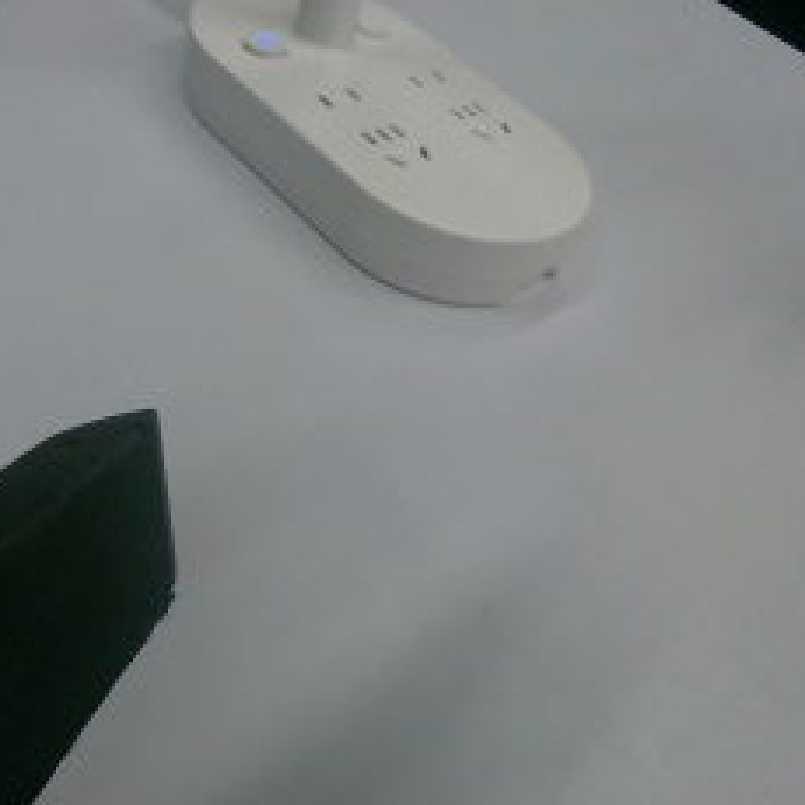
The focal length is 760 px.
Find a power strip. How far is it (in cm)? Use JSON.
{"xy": [421, 166], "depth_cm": 25.9}
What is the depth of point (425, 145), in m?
0.268
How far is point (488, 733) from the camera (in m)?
0.174
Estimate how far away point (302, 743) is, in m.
0.162
